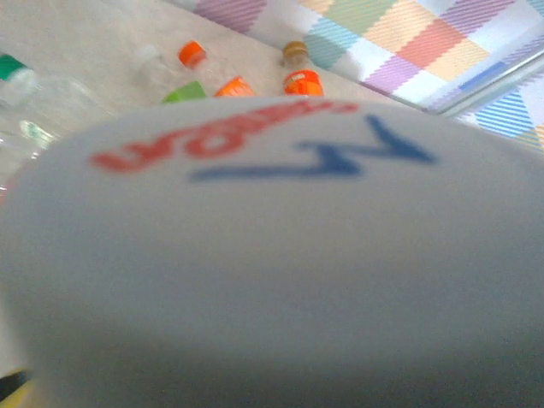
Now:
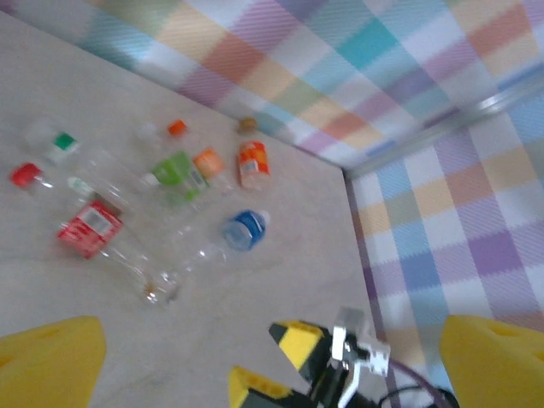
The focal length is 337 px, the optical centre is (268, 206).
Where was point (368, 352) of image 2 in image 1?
out of view
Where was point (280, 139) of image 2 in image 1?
[341, 74]
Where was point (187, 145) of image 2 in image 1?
[207, 77]
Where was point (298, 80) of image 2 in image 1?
out of view
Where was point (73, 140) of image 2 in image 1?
[23, 67]
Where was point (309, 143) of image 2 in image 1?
[378, 78]
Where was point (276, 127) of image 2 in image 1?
[334, 56]
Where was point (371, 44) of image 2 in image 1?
out of view
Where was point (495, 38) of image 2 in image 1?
out of view
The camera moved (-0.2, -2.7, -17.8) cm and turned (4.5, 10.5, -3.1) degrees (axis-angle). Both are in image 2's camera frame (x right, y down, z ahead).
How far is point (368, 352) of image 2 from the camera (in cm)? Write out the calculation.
Same point in image 1: out of view, so can't triangulate
Estimated depth ≈ 29.6 cm
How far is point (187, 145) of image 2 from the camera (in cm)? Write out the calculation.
Same point in image 1: (207, 77)
Lens distortion: small
Corrected for the turn = (207, 77) rotated by (-4.5, -10.5, 3.1) degrees = (150, 96)
Parallax in y = 96 - 145 = -49 px
Pixels from centre = 96 - 206 = -110 px
Depth = (focal length × move down - pixels from centre × move ahead) / parallax = (337 × (-2.7) - (-110) × (-17.8)) / (-49) = (-909.9 - 1958) / (-49) = -2867.9 / (-49) = 58.5 cm
